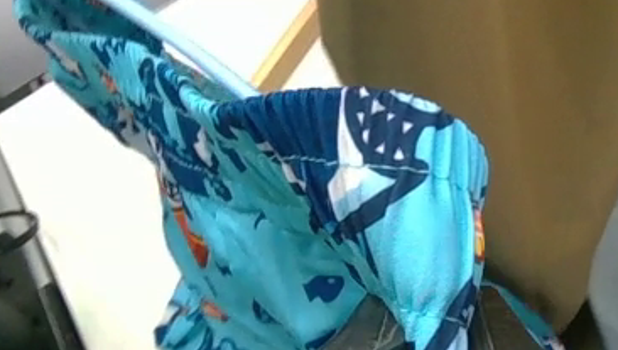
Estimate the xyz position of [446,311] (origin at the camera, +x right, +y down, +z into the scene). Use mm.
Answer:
(19, 19, 97)

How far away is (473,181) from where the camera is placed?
0.10m

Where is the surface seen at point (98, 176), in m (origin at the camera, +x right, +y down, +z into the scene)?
(-0.170, 0.003, 0.651)

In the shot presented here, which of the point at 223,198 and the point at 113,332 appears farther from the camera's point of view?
the point at 113,332

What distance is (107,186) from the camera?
64.2cm

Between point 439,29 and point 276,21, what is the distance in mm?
494

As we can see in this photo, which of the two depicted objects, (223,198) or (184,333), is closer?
(223,198)

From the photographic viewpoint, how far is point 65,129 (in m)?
0.69

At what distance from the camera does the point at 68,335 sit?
57.9cm

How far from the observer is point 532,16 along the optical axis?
0.18 m

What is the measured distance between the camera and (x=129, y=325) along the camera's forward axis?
567mm

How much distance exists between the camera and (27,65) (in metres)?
0.76

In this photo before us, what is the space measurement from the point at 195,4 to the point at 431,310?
0.65 meters

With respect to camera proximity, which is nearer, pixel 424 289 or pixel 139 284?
pixel 424 289

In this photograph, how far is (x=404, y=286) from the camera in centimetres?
10.0

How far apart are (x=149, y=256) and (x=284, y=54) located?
7.59 inches

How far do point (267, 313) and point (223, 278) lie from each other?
0.02 metres

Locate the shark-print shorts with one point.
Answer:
(298, 185)
